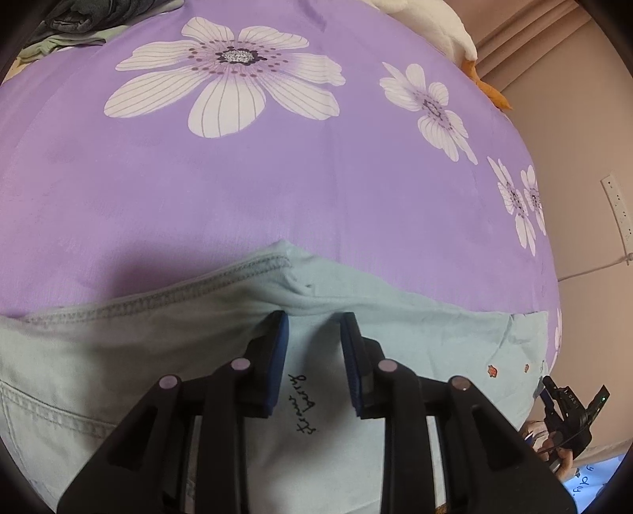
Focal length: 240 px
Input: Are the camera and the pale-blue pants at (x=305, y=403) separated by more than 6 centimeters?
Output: yes
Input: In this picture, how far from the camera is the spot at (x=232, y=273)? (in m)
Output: 0.104 meters
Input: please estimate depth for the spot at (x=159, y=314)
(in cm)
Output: 8.8 centimeters
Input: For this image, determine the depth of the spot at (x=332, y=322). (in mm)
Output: 125 millimeters
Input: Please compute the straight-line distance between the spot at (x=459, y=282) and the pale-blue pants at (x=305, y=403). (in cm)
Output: 17.8 centimeters
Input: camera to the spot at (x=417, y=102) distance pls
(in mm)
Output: 311 millimeters
